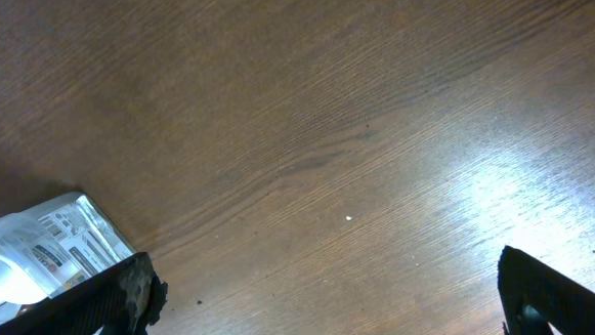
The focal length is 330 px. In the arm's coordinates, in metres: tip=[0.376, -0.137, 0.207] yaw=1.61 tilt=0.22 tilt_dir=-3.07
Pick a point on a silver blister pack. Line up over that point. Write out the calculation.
Silver blister pack: at (50, 243)
Spot straight below the gripper: (316, 139)
Gap right in the picture ≈ -0.214 m
Gap up in the picture ≈ -0.077 m
Picture right, in the arm's axes = (cos(yaw), sin(yaw)) = (cos(1.61), sin(1.61)) = (-0.039, 0.999)
Picture up, in the arm's axes = (-sin(yaw), cos(yaw)) = (-0.999, -0.039)
Move = gap right × picture right + gap up × picture up = -0.214 × (-0.039, 0.999) + (-0.077) × (-0.999, -0.039) = (0.085, -0.211) m
Target = tip + move = (0.376, -0.137) + (0.085, -0.211) = (0.461, -0.348) m
Distance to move = √(0.085² + (-0.211)²) = 0.227 m
Already lined up (within 0.02 m)? 0.227 ≥ 0.02, so no
